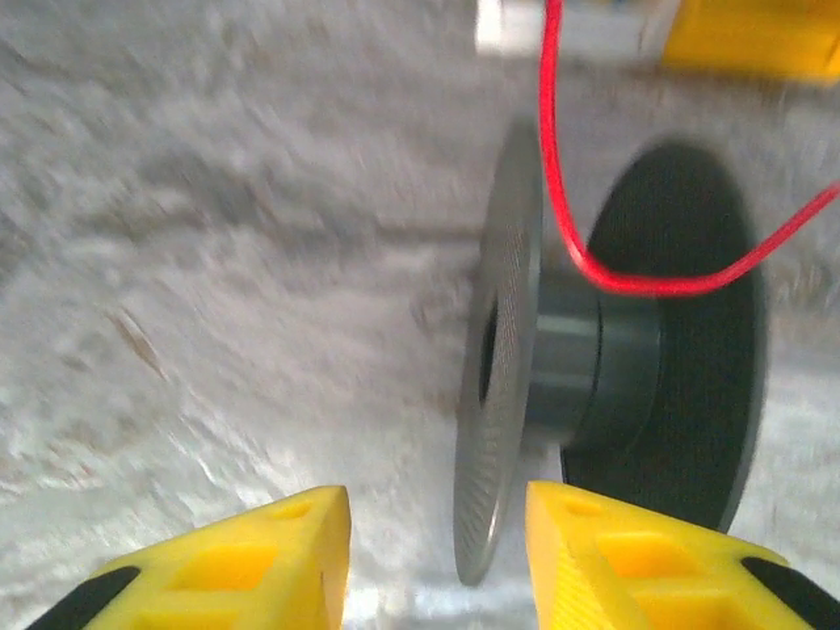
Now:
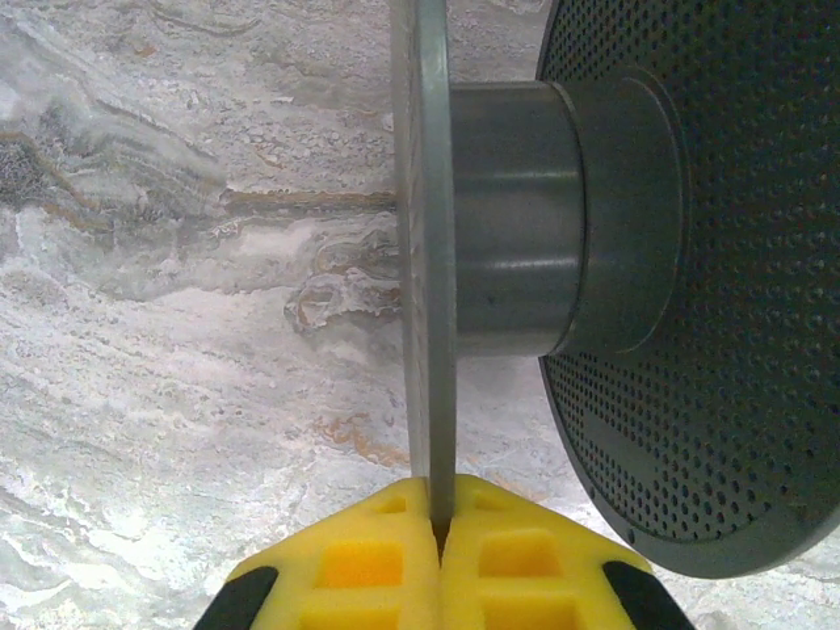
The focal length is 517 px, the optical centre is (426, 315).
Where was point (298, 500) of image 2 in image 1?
[409, 455]
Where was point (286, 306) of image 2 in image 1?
[413, 308]
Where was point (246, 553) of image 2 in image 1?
[365, 492]
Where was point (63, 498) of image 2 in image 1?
[241, 435]
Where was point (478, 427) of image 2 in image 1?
hidden
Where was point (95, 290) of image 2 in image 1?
[280, 286]
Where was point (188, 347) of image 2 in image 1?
[339, 330]
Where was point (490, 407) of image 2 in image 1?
hidden
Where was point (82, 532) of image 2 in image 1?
[249, 461]
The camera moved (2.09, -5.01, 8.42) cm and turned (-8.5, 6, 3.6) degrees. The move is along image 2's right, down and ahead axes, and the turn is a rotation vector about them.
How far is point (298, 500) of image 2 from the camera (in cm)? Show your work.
In image 1: (409, 455)
Lens distortion: small
Corrected for the turn = (409, 455) rotated by (8.5, -6, -3.6) degrees = (362, 379)
Disparity in y = 379 - 500 = -121 px
Pixels from centre = 379 - 315 = 64 px
Depth = (focal length * move down - pixels from centre * move ahead) / disparity = (517 * (-5.01) - 64 * 8.42) / (-121) = (-2590.17 - 538.88) / (-121) = -3129.05 / (-121) = 25.9 cm
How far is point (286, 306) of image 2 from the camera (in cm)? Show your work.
In image 1: (413, 308)
Lens distortion: small
Corrected for the turn = (413, 308) rotated by (8.5, -6, -3.6) degrees = (355, 233)
Disparity in y = 233 - 306 = -73 px
Pixels from centre = 233 - 315 = -82 px
Depth = (focal length * move down - pixels from centre * move ahead) / disparity = (517 * (-5.01) - (-82) * 8.42) / (-73) = (-2590.17 - (-690.44)) / (-73) = -1899.73 / (-73) = 26.0 cm
